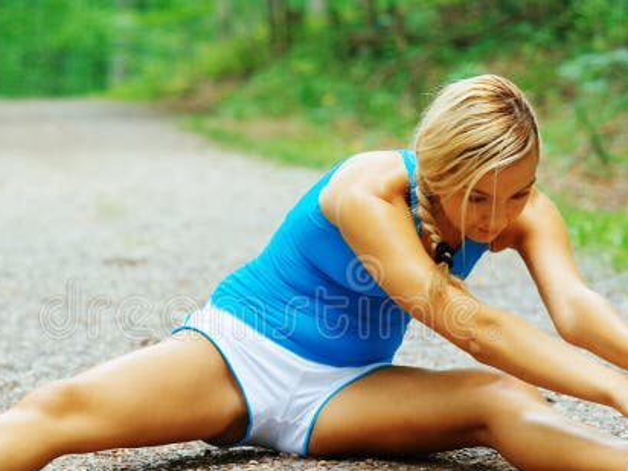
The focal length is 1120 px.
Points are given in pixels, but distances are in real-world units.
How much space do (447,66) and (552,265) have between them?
512 inches

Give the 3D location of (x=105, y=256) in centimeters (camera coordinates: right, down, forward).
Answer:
(-141, 14, 750)

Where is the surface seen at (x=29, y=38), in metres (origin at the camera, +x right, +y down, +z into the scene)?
(-10.00, -6.91, 39.35)

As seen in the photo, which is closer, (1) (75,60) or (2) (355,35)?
(2) (355,35)

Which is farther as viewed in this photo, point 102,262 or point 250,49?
point 250,49

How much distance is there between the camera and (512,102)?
9.31ft

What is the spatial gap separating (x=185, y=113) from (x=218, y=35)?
6118 millimetres

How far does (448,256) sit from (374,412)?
1.56ft

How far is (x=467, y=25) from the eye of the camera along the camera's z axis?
1656cm

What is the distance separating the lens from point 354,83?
671 inches

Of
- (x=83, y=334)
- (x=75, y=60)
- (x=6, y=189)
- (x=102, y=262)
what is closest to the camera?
(x=83, y=334)

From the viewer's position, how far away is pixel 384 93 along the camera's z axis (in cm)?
1559

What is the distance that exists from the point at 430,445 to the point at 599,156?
22.9 ft

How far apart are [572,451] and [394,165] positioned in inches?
34.6

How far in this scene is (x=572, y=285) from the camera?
306 cm

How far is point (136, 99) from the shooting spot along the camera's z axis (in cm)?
2535

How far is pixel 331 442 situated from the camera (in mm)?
3135

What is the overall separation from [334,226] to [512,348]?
616mm

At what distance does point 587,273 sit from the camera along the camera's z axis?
6.43 meters

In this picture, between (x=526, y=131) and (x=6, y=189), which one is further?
(x=6, y=189)

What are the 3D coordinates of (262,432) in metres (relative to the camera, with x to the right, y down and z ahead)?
(-0.15, 0.57, 3.20)

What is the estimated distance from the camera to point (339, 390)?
3123mm

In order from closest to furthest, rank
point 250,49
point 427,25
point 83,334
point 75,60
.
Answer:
point 83,334 → point 427,25 → point 250,49 → point 75,60
